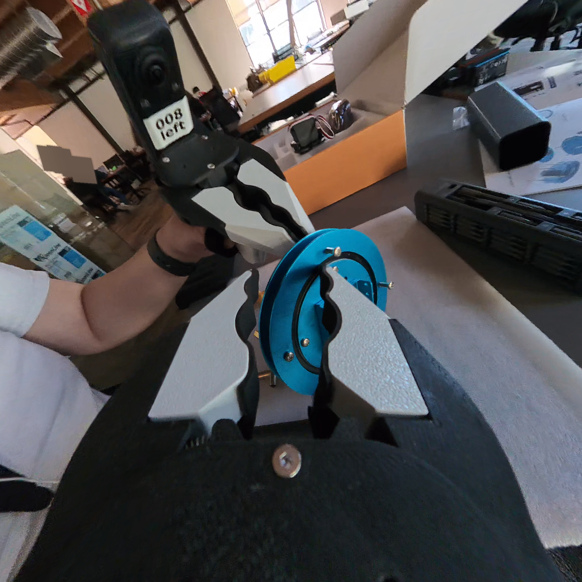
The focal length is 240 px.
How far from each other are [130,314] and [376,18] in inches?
29.58

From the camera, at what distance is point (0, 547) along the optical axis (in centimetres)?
19.5

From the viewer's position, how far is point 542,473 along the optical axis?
0.419 feet

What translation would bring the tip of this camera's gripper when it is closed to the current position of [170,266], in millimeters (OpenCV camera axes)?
(-142, -16, 138)

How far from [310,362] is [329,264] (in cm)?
6.4

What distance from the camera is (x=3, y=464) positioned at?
0.717 ft

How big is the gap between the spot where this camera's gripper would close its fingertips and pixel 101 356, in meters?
1.131

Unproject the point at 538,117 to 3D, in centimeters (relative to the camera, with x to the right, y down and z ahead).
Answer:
(26.5, -18.6, 26.2)

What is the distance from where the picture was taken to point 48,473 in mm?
240

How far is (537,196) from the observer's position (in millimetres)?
255

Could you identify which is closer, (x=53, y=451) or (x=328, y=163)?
(x=53, y=451)

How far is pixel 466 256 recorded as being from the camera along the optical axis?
24.0cm

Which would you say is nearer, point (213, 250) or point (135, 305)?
point (213, 250)

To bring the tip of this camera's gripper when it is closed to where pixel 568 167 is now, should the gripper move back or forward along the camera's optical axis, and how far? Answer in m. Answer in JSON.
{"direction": "forward", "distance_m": 0.107}

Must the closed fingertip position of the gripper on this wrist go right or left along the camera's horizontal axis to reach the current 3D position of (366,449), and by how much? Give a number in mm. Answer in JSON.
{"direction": "right", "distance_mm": 18}

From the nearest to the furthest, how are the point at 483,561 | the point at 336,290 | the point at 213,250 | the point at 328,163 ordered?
the point at 483,561 → the point at 336,290 → the point at 213,250 → the point at 328,163

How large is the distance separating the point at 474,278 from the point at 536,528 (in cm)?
16.8

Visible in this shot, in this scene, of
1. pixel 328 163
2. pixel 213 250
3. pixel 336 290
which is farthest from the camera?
pixel 328 163

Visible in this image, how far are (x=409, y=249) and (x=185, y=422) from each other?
0.913 feet

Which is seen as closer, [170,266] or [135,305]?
[170,266]

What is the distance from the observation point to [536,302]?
0.615 ft

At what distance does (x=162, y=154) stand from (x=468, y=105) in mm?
453

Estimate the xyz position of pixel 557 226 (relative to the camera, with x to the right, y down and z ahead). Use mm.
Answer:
(195, -47, 179)

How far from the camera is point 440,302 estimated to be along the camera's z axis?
0.217 m

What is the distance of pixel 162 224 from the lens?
144.55 inches

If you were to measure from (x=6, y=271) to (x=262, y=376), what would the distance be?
0.344 meters

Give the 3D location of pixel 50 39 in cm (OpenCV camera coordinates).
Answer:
(-337.4, -353.1, 342.9)
